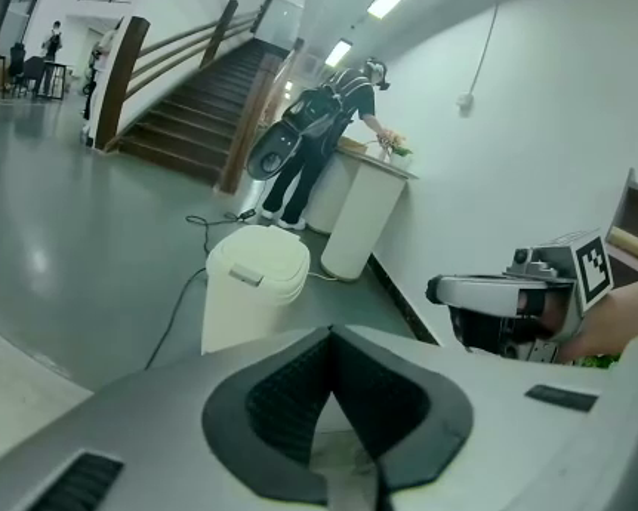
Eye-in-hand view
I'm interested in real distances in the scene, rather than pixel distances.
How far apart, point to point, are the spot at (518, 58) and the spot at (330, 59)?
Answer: 347.8 cm.
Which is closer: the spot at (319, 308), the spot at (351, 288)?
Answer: The spot at (319, 308).
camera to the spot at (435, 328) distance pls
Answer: 106.4 cm.
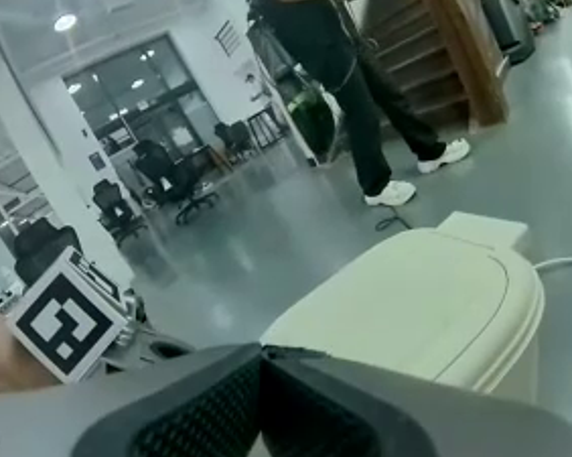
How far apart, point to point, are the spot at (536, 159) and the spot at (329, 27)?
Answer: 99.1 cm.
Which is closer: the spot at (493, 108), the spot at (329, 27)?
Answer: The spot at (329, 27).
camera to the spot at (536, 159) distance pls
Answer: 102.4 cm.
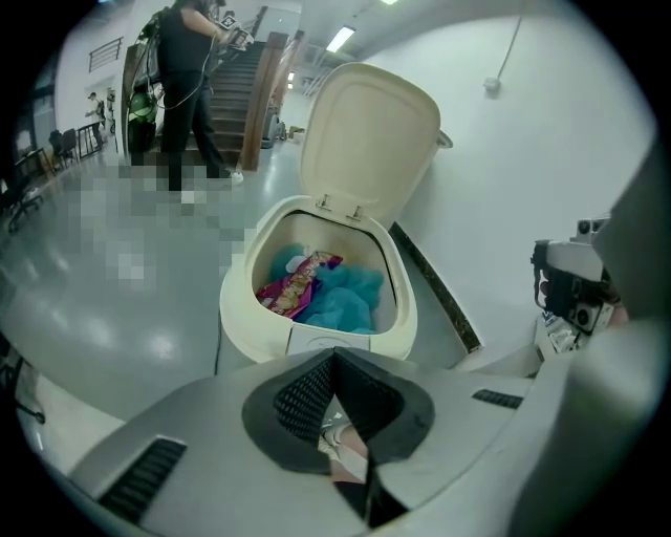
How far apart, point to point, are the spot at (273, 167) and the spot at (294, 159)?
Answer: 65.5 cm.
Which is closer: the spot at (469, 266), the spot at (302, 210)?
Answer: The spot at (302, 210).
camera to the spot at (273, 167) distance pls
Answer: 159.0 cm.
